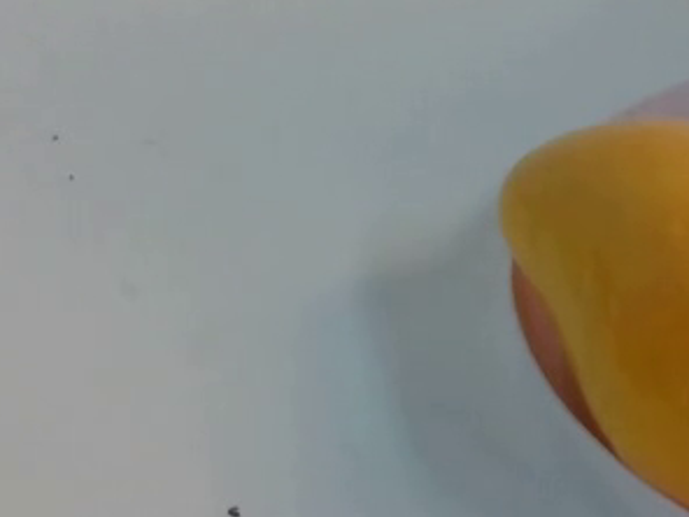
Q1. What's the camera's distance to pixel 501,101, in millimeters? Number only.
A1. 394

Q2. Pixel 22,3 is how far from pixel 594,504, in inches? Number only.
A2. 10.1

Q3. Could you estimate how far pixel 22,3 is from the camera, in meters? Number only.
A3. 0.446

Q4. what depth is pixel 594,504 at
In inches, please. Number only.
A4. 11.0

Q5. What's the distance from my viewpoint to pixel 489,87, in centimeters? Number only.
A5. 40.0

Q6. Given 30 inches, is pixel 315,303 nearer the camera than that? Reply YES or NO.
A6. YES

